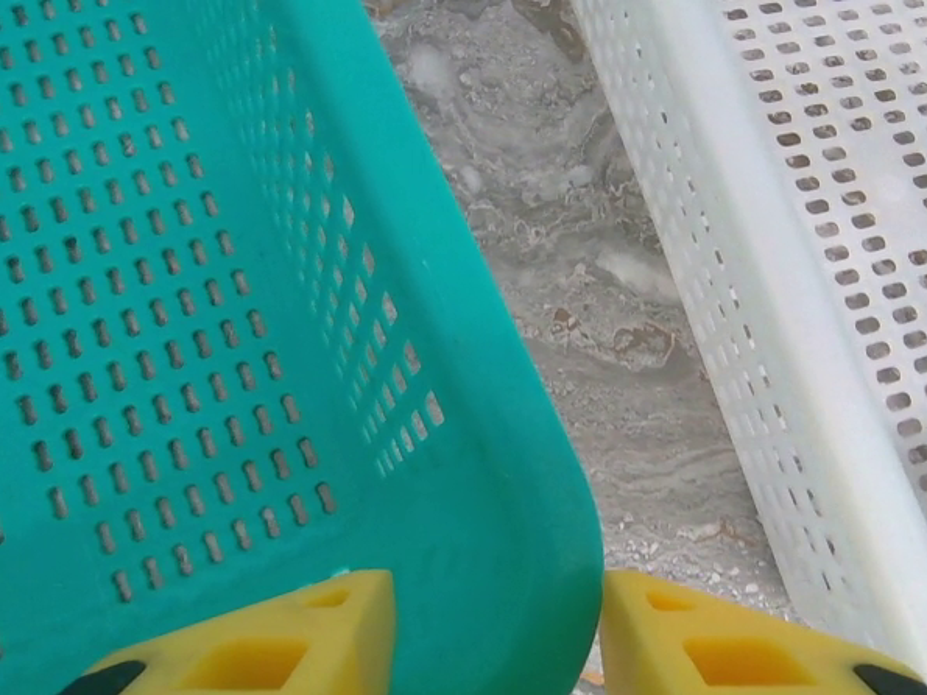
**In a left-right mirrored copy of this photo, which side shows the white basket located at (800, 133), left or right?
(1) right
(2) left**
(2) left

**Would pulling the teal basket located at (264, 388) to the left bring it closer to the centre of the photo?
(1) no
(2) yes**
(1) no

